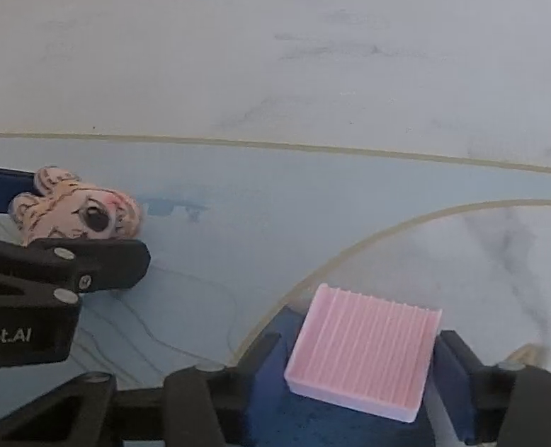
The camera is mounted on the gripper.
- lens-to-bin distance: not visible
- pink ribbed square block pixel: (364, 351)
